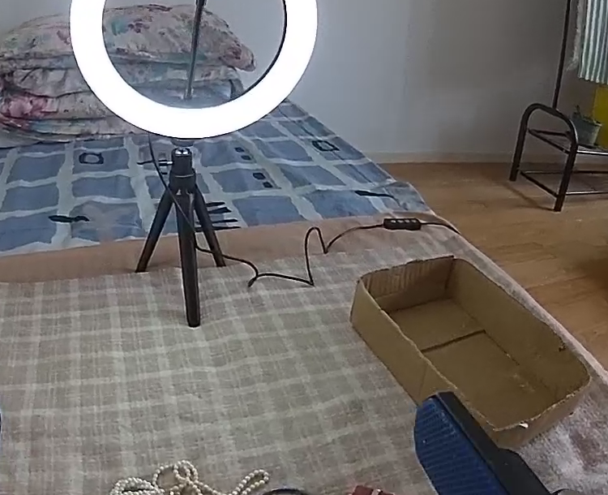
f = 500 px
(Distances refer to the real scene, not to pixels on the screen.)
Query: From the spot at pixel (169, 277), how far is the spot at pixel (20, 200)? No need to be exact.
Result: about 43 cm
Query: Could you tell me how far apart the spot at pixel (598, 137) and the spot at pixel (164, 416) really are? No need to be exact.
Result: about 231 cm
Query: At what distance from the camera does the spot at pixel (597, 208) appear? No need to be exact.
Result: about 201 cm
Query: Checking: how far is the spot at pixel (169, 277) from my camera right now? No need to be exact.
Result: about 65 cm
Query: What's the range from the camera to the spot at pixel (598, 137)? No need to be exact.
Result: about 203 cm
